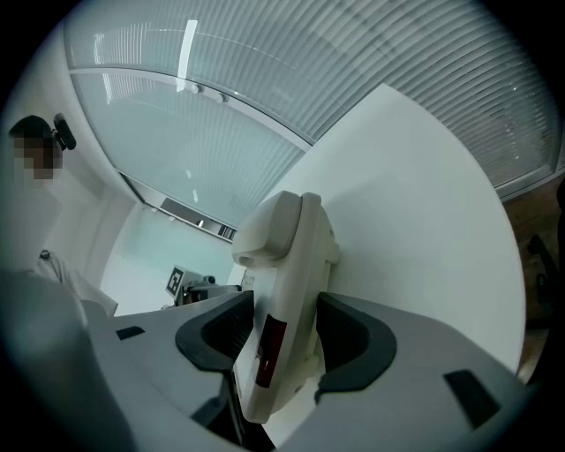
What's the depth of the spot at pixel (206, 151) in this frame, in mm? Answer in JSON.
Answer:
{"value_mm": 512}
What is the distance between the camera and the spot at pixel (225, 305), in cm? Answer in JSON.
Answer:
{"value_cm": 7.1}
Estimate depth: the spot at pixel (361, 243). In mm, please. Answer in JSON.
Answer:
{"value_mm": 126}
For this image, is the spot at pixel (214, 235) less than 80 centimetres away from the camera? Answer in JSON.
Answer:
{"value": false}
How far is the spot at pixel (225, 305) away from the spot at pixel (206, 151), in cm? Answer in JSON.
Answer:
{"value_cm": 66.4}
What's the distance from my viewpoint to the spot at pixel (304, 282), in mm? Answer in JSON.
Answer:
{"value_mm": 84}
